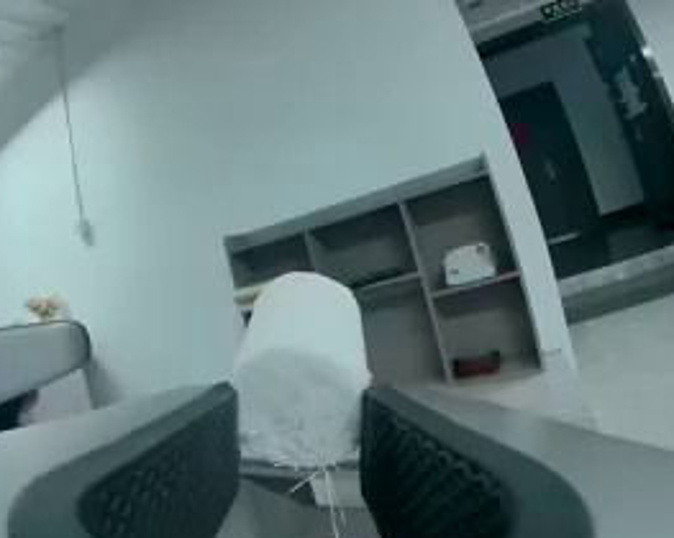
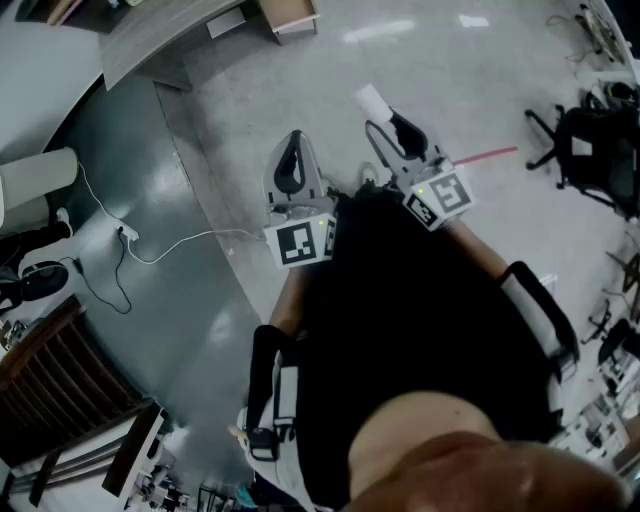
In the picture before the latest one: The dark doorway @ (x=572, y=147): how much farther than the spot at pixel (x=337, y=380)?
approx. 3.35 m

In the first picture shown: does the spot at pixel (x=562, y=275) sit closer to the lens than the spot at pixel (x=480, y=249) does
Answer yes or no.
no

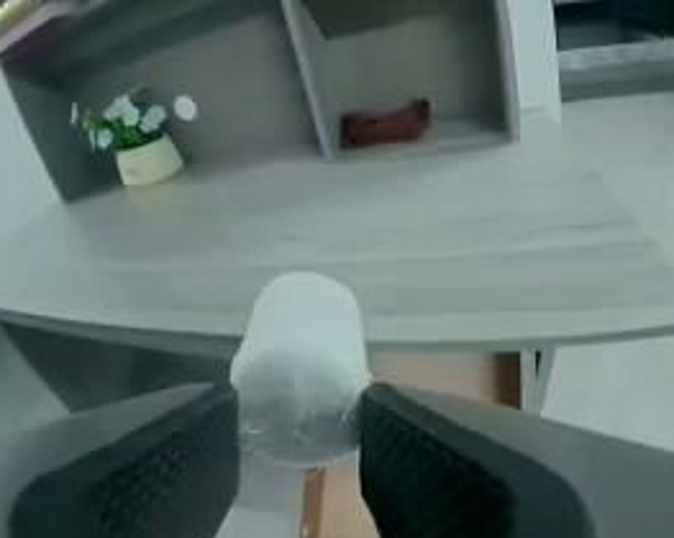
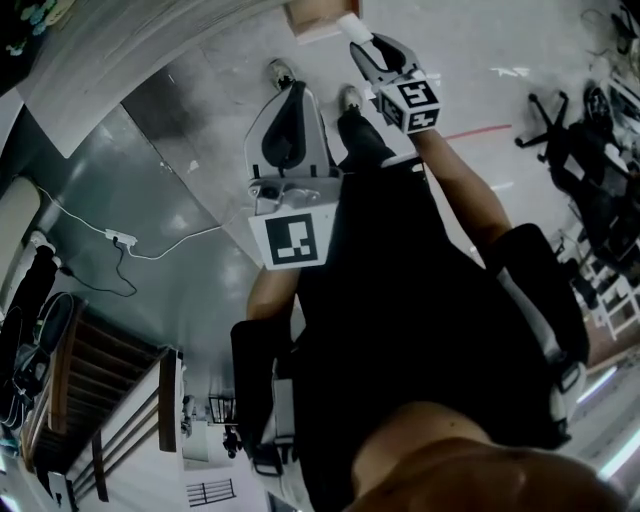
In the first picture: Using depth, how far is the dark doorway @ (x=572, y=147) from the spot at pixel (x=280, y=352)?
approx. 4.30 m

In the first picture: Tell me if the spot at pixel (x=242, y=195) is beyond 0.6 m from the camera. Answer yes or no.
yes

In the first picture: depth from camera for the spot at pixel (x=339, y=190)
approx. 1.21 m

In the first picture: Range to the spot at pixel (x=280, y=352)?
approx. 0.11 m

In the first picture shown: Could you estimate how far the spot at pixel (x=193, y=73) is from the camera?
approx. 1.35 m

